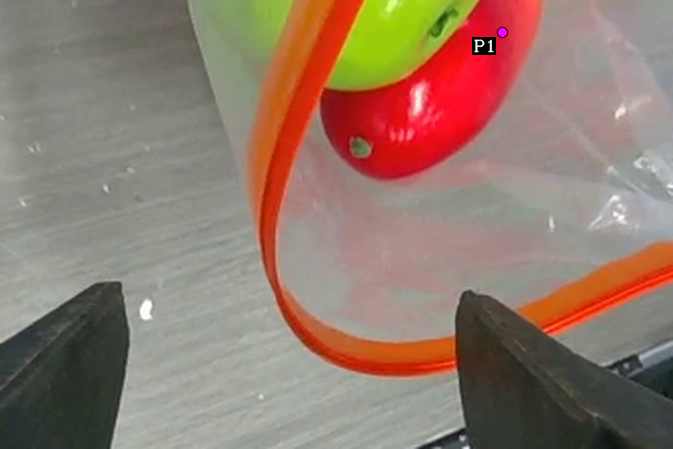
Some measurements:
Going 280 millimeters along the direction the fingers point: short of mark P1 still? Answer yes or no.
No
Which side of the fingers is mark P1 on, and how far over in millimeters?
From here, 65 millimeters to the right.
